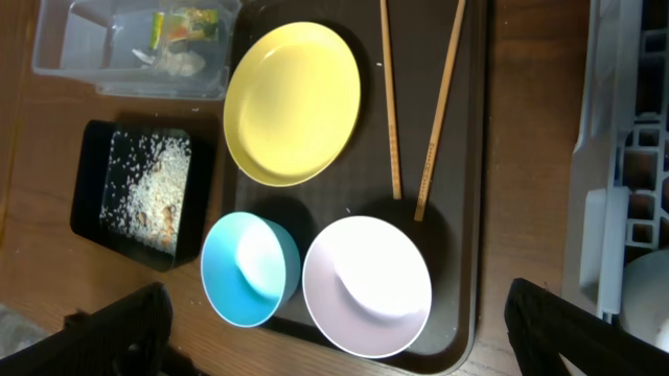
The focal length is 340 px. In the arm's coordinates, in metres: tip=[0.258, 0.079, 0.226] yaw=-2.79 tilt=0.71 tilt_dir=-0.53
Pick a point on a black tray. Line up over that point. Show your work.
Black tray: at (349, 191)
Spot straight below the gripper: (458, 249)
Gap right in the picture ≈ -0.106 m
Gap up in the picture ≈ 0.055 m
Picture right, in the arm's axes = (cos(yaw), sin(yaw)) = (cos(-2.79), sin(-2.79)) = (-0.939, -0.344)
Picture up, in the arm's axes = (-sin(yaw), cos(yaw)) = (0.344, -0.939)
Move = gap right · picture right + gap up · picture up = -0.106 · (-0.939, -0.344) + 0.055 · (0.344, -0.939) = (0.118, -0.015) m
New position = tip + move = (0.258, 0.079) + (0.118, -0.015) = (0.376, 0.064) m
Length of the move = √(0.118² + (-0.015)²) = 0.119 m
Lined up before the move (within 0.02 m)? 0.119 ≥ 0.02, so no
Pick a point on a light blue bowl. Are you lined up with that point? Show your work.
Light blue bowl: at (245, 306)
Spot straight below the gripper: (458, 249)
Gap right in the picture ≈ -0.227 m
Gap up in the picture ≈ -0.072 m
Picture right, in the arm's axes = (cos(yaw), sin(yaw)) = (cos(-2.79), sin(-2.79)) = (-0.939, -0.344)
Picture up, in the arm's axes = (-sin(yaw), cos(yaw)) = (0.344, -0.939)
Move = gap right · picture right + gap up · picture up = -0.227 · (-0.939, -0.344) + (-0.072) · (0.344, -0.939) = (0.188, 0.146) m
New position = tip + move = (0.258, 0.079) + (0.188, 0.146) = (0.446, 0.225) m
Length of the move = √(0.188² + 0.146²) = 0.238 m
Lined up (within 0.02 m)? 0.238 ≥ 0.02, so no
